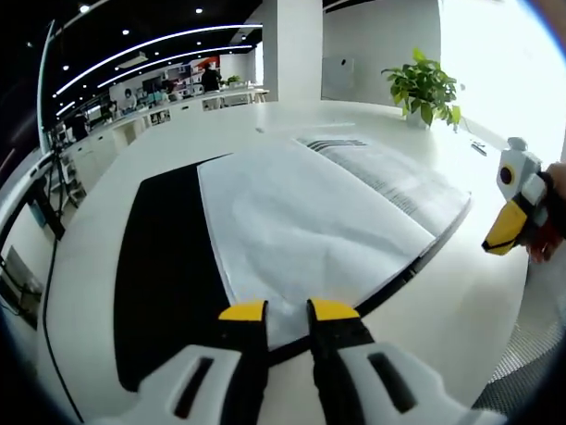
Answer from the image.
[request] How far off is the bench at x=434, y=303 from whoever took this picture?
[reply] about 4.3 inches
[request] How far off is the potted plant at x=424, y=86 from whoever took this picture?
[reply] about 20.0 inches
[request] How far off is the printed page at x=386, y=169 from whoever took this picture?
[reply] about 10.1 inches
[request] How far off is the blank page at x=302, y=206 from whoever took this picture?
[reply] about 7.9 inches
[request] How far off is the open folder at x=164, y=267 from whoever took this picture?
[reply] about 5.8 inches
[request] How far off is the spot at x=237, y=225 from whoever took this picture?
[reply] about 7.3 inches
